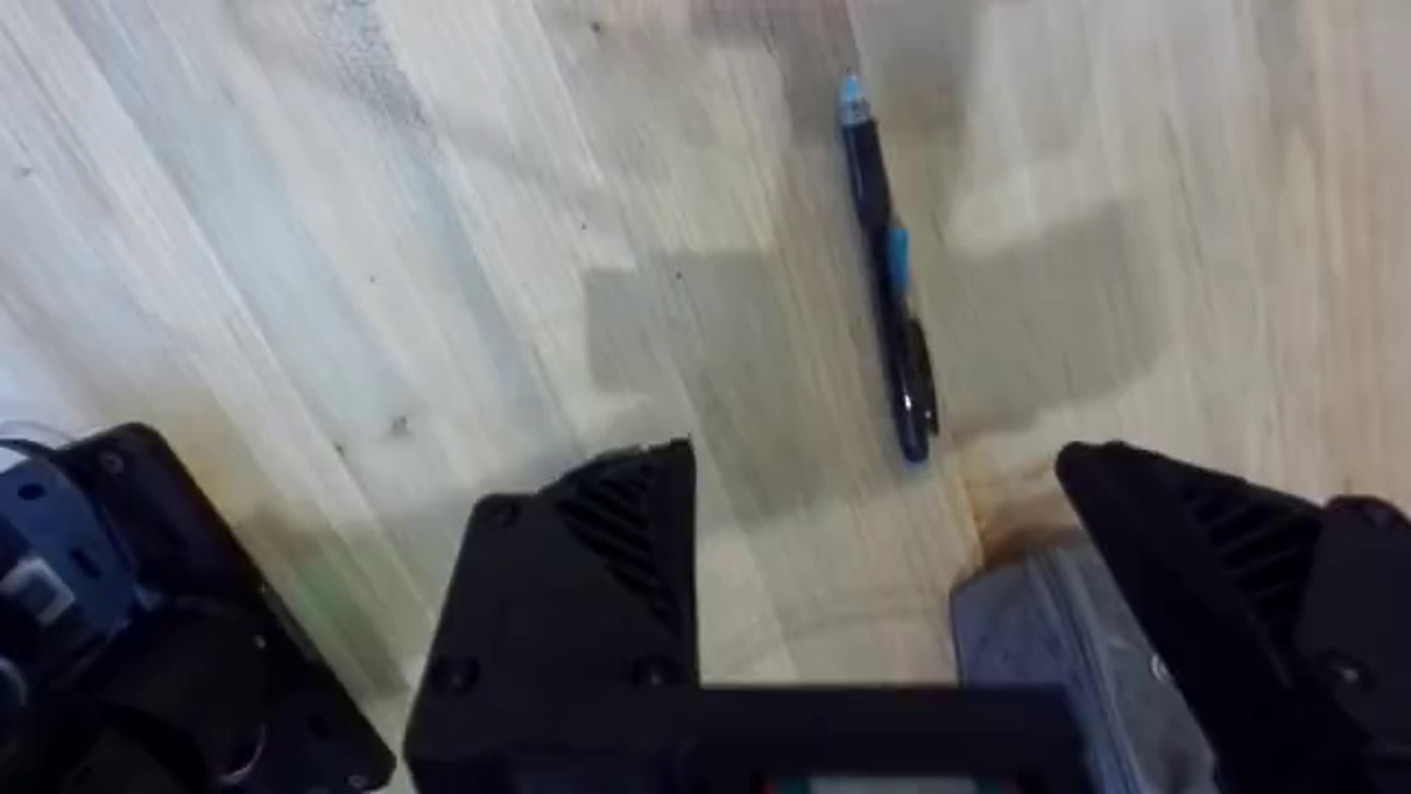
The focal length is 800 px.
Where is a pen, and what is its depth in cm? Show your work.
Position in the image: (885, 234)
Edge pixels: (852, 71), (924, 459)
Span in the image = sqrt((924 - 852)^2 + (459 - 71)^2) = 395 px
True span ≈ 14.1 cm
Distance from the camera = focal length * true span / span in the image = 800 * 14.1 / 395 = 28.6 cm
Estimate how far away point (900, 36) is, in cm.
25.5
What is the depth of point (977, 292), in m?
0.289
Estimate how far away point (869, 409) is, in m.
0.308
